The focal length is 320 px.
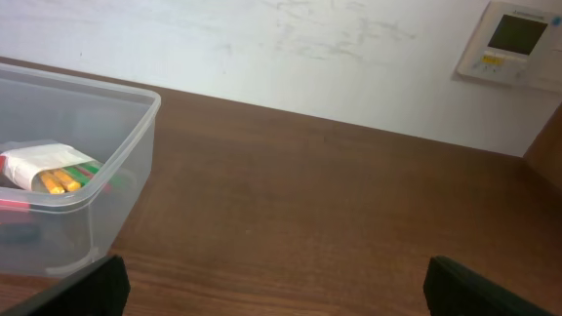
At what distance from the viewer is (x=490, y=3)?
1.732 ft

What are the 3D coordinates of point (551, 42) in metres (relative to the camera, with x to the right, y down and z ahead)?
(0.475, -0.203, 0.560)

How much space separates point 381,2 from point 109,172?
1.655 ft

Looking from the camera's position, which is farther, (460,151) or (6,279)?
(460,151)

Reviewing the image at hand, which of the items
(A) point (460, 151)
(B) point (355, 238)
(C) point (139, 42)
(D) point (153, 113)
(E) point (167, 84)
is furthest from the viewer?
(A) point (460, 151)

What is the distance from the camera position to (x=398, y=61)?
584 millimetres

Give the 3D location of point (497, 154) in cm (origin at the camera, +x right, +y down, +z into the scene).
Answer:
(45.6, -0.7, 67.4)

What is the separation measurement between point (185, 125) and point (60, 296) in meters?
0.456

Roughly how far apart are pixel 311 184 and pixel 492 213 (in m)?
0.278

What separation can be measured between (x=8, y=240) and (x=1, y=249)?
14 millimetres

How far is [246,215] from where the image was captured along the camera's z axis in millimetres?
360

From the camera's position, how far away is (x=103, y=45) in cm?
56.5

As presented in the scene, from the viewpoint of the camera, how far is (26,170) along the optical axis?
0.284 meters

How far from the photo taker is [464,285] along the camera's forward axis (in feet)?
0.252

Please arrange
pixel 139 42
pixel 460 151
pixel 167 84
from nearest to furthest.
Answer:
1. pixel 139 42
2. pixel 167 84
3. pixel 460 151

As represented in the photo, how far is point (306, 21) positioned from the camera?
0.549m

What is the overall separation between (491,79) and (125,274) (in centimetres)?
68.9

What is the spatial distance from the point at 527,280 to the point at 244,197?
0.340 m

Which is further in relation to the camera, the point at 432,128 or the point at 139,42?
the point at 432,128

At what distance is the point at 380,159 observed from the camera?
54.4 cm

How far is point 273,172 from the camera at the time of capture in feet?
1.457

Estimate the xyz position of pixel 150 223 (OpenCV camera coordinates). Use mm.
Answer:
(-133, 67, 319)

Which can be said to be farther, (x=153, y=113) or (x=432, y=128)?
(x=432, y=128)
